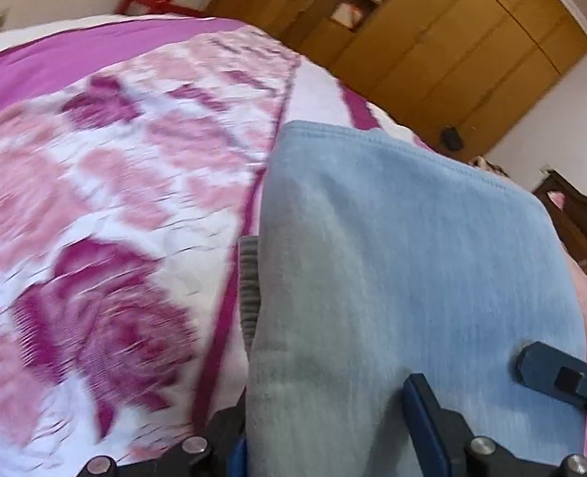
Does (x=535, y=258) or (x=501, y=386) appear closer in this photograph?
(x=501, y=386)

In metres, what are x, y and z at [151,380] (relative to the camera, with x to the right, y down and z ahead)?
(-0.087, 0.080, 0.175)

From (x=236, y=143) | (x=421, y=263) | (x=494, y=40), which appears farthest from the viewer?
(x=494, y=40)

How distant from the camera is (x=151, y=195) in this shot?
262mm

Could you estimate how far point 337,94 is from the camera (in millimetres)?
1063

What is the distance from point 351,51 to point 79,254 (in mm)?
2889

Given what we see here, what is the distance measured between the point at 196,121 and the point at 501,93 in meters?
3.095

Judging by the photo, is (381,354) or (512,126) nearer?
(381,354)

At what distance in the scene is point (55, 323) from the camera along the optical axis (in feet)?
0.535

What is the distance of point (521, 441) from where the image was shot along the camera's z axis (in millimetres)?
100

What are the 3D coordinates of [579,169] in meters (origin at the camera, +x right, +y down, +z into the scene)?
(1.974, -0.603, 1.709)

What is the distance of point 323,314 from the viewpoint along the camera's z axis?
104 millimetres

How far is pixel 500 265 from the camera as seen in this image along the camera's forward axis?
5.46 inches

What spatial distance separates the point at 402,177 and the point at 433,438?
106 millimetres

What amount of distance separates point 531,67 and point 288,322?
3404mm

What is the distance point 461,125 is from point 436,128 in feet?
0.836

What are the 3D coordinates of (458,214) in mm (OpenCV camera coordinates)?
(75, -13, 142)

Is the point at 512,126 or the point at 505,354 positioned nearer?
the point at 505,354

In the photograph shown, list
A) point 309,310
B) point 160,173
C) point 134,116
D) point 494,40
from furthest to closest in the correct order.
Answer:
1. point 494,40
2. point 134,116
3. point 160,173
4. point 309,310

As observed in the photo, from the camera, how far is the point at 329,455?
0.081m

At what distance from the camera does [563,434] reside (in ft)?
0.332

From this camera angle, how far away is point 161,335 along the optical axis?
19.5 centimetres

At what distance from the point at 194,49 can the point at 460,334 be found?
2.315 feet
